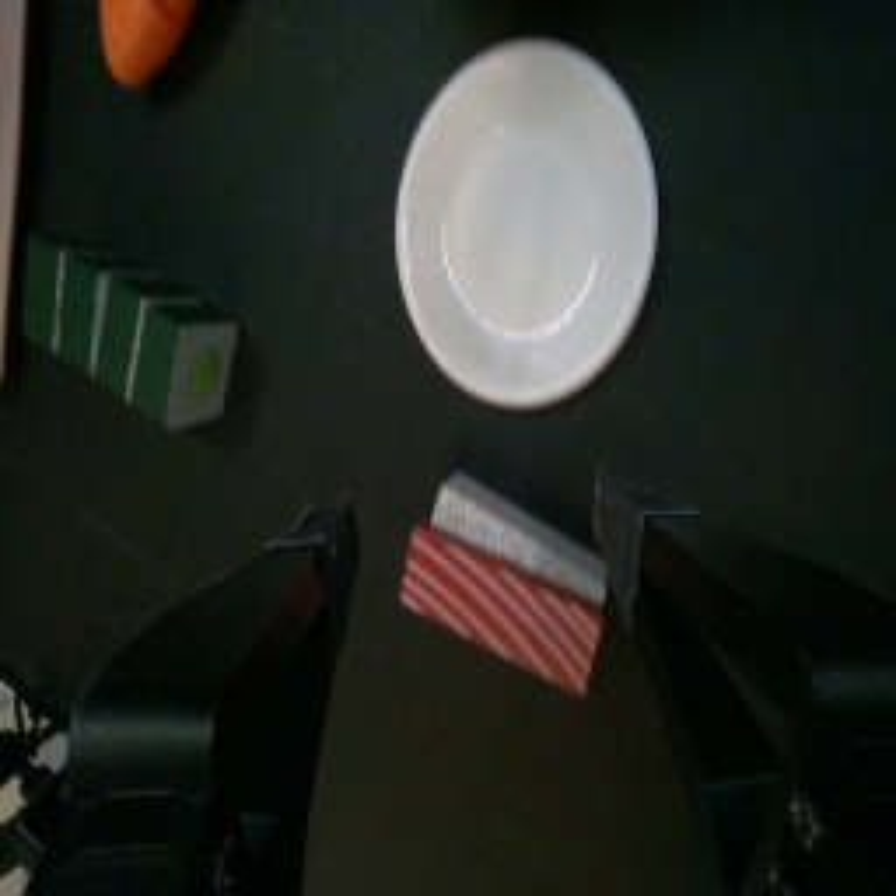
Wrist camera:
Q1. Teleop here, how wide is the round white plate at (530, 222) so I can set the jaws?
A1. ~9 centimetres

